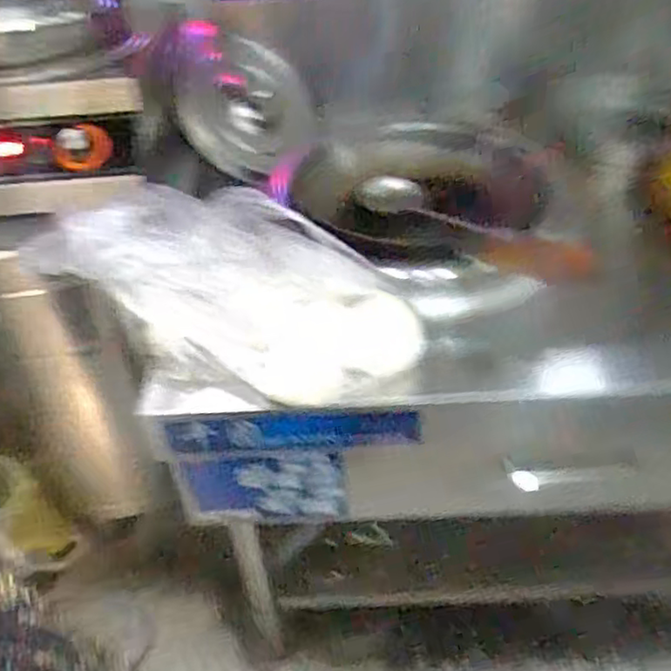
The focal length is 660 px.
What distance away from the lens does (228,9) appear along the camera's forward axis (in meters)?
1.126

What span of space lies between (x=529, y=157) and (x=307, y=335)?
20.72 inches

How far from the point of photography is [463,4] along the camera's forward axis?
1.232 metres

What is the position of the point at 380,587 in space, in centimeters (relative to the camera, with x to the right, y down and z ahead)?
(8.2, 46.3, 121.4)

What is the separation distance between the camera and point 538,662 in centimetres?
118.9

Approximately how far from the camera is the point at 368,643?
125.3 cm

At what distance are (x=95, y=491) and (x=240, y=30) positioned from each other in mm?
909

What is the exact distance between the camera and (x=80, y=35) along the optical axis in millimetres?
939

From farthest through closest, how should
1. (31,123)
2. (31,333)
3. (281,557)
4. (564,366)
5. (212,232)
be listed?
(281,557)
(31,333)
(31,123)
(564,366)
(212,232)

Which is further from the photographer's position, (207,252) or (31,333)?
(31,333)

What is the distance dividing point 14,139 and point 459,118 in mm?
667

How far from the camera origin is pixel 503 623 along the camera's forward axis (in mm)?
1215

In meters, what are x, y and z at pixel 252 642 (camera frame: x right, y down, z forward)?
(-0.161, 0.593, 1.275)

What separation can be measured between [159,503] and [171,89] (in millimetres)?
794

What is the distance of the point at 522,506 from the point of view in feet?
2.806

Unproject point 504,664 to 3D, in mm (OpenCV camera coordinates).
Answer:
(307, 595, 1196)

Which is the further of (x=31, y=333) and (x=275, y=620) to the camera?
(x=275, y=620)

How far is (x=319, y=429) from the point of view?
0.727 m

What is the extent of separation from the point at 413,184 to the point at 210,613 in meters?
0.910

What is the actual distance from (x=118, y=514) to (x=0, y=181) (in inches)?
28.25

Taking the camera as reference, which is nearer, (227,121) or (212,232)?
(212,232)

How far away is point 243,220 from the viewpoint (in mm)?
683

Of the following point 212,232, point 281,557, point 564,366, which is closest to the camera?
point 212,232
